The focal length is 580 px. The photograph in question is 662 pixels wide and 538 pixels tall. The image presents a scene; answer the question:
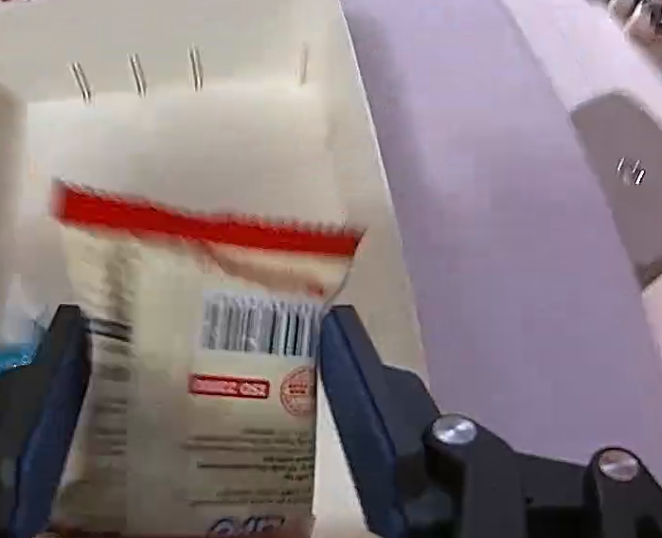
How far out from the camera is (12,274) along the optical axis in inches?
11.54

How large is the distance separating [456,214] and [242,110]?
146mm

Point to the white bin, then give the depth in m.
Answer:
[377, 177], 0.246 m

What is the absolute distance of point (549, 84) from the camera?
0.383 meters

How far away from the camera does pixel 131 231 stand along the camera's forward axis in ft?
0.348

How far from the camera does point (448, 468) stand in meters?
0.079

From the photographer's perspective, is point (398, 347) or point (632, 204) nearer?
point (398, 347)

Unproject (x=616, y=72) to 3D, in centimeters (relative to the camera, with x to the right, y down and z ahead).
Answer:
(80.0, -48.1, 137.8)

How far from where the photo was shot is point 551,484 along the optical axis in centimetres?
7.9

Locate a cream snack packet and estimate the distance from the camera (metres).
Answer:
[203,349], 0.106 metres

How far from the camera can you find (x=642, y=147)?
0.760 meters

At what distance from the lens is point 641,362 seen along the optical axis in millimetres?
309

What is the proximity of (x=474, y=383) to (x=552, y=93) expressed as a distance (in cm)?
21.3

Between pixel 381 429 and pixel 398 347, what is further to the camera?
pixel 398 347

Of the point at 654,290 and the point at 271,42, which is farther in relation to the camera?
the point at 654,290

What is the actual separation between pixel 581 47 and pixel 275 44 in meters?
1.366

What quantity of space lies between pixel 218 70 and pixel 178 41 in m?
0.035

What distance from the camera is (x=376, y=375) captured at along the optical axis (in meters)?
0.095

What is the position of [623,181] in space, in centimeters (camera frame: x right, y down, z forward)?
(41.5, -10.2, 73.3)
